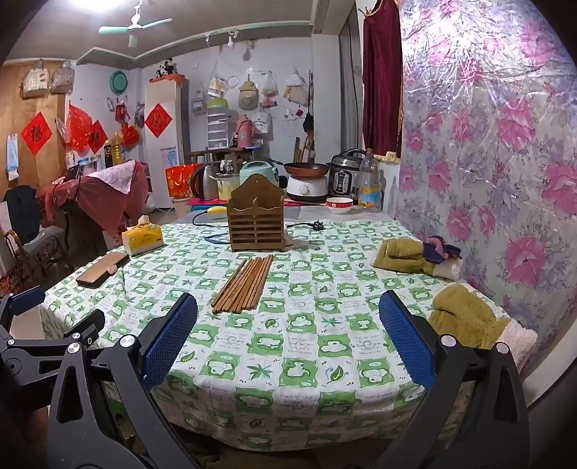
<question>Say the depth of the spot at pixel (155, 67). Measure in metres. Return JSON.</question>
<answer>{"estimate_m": 2.11}</answer>
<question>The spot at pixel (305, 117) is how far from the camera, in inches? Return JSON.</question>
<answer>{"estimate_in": 95}</answer>
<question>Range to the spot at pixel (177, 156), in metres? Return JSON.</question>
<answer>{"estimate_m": 2.35}</answer>
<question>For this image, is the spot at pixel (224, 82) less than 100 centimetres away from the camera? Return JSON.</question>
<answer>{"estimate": false}</answer>
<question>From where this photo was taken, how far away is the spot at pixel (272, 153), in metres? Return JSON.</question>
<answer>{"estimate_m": 2.65}</answer>
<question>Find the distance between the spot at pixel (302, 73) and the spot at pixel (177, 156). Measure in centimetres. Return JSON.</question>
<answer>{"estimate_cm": 182}</answer>
